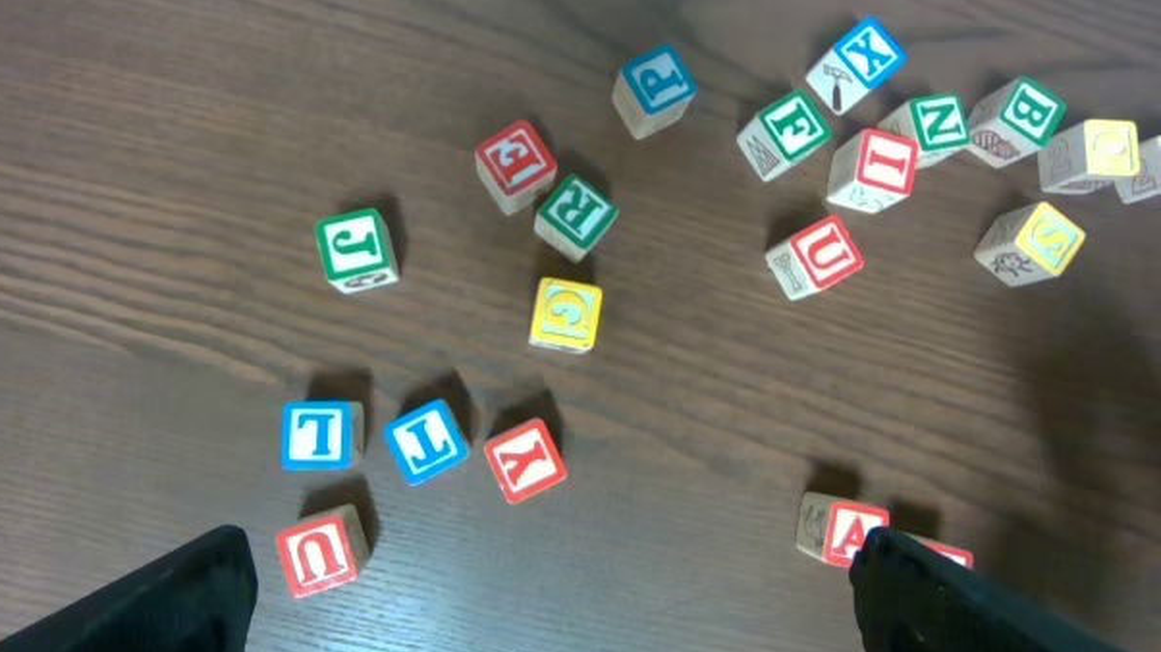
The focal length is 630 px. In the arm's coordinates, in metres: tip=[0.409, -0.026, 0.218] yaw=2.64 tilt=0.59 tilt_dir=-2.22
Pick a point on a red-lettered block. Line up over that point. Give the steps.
Red-lettered block: pixel (525, 458)
Going straight down, the gripper lands at: (502, 469)
Gap right in the picture ≈ 0.010 m
Gap up in the picture ≈ 0.005 m
Picture right, in the arm's axes = (cos(yaw), sin(yaw)) = (cos(2.64), sin(2.64)) = (-0.877, 0.481)
Picture up, in the arm's axes = (-sin(yaw), cos(yaw)) = (-0.481, -0.877)
Move = gap right × picture right + gap up × picture up = 0.010 × (-0.877, 0.481) + 0.005 × (-0.481, -0.877) = (-0.011, 0.000) m
New position = tip + move = (0.409, -0.026) + (-0.011, 0.000) = (0.398, -0.026) m
Length of the move = √((-0.011)² + 0.000²) = 0.011 m
Lined up already (within 0.02 m)? 0.011 < 0.02, so yes
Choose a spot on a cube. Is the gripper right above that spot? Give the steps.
Cube: pixel (785, 132)
Going straight down, the gripper lands at: (502, 469)
Gap right in the picture ≈ 0.136 m
Gap up in the picture ≈ 0.167 m
Picture right, in the arm's axes = (cos(yaw), sin(yaw)) = (cos(2.64), sin(2.64)) = (-0.877, 0.481)
Picture up, in the arm's axes = (-sin(yaw), cos(yaw)) = (-0.481, -0.877)
Move = gap right × picture right + gap up × picture up = 0.136 × (-0.877, 0.481) + 0.167 × (-0.481, -0.877) = (-0.200, -0.081) m
New position = tip + move = (0.409, -0.026) + (-0.200, -0.081) = (0.209, -0.107) m
Length of the move = √((-0.200)² + (-0.081)²) = 0.216 m
Lined up (within 0.02 m)? 0.216 ≥ 0.02, so no
